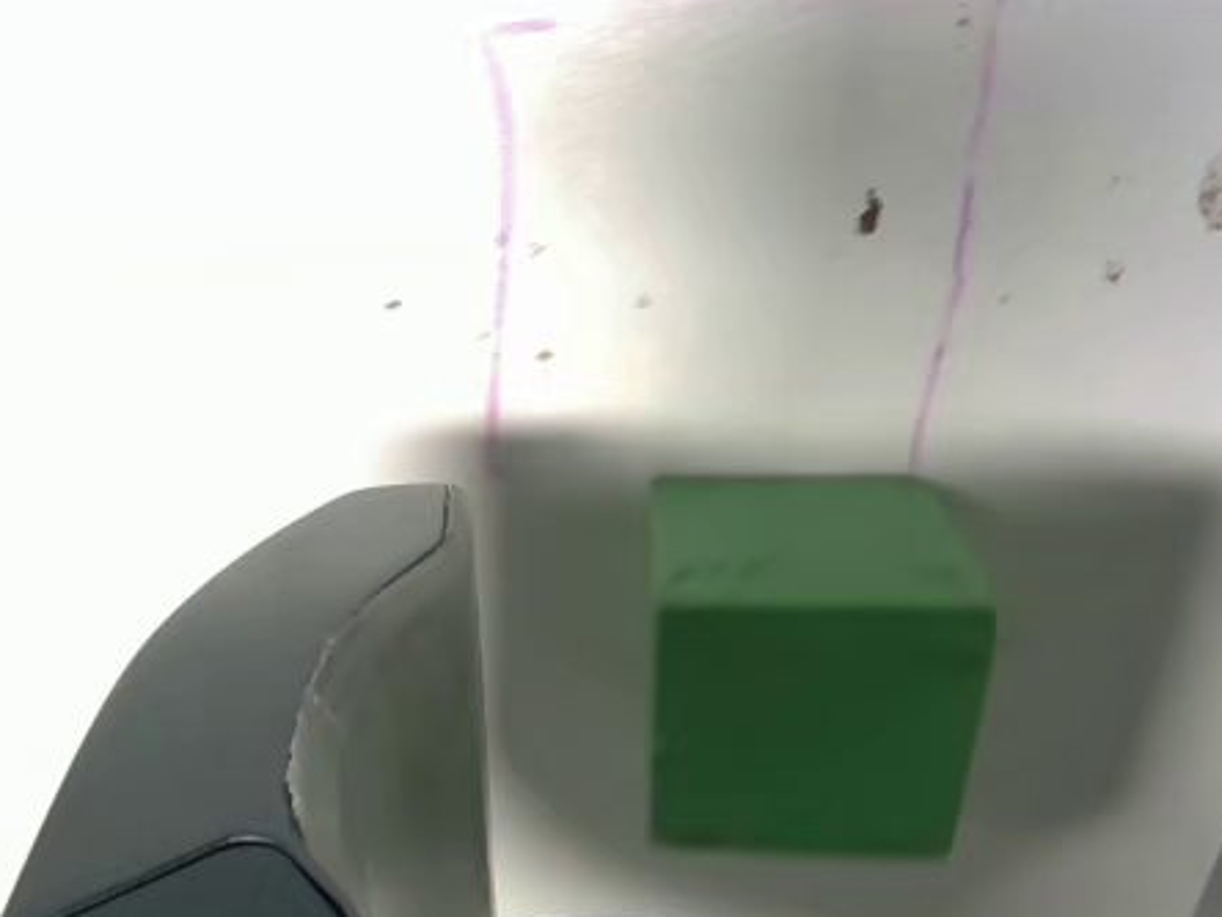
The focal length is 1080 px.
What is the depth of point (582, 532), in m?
0.169
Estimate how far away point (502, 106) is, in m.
0.141
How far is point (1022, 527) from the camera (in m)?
0.159
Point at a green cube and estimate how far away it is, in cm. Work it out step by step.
Location: (818, 601)
Edge pixels: (656, 665), (989, 665)
Apparent size = 989 - 656 = 333 px
True size: about 3.9 cm
Depth = focal length * true size / apparent size = 1080 * 3.9 / 333 = 12.6 cm
